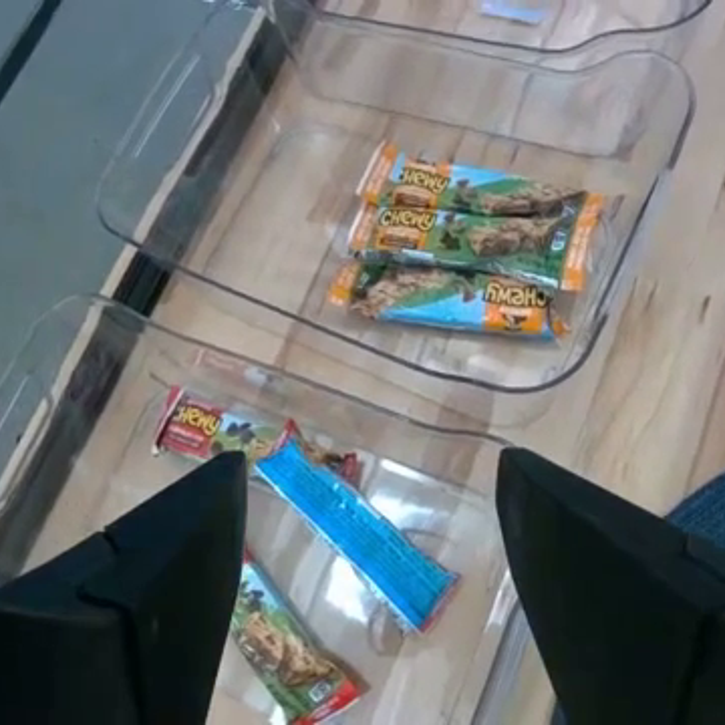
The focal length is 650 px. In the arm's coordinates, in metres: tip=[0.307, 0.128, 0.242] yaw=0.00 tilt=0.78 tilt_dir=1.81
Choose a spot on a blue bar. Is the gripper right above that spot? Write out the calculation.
Blue bar: at (363, 532)
Spot straight below the gripper: (450, 591)
Gap right in the image ~ -0.039 m
Gap up in the image ~ 0.028 m
Image right, in the arm's axes = (cos(yaw), sin(yaw)) = (cos(0.00), sin(0.00)) = (1.000, 0.000)
Image up, in the arm's axes = (-sin(yaw), cos(yaw)) = (0.000, 1.000)
Move = gap right * image right + gap up * image up = -0.039 * (1.000, 0.000) + 0.028 * (0.000, 1.000) = (-0.039, 0.028) m
Goal = tip + move = (0.307, 0.128) + (-0.039, 0.028) = (0.268, 0.156) m
Length of the move = sqrt((-0.039)**2 + 0.028**2) = 0.048 m
Lined up (within 0.02 m)? 0.048 >= 0.02, so no
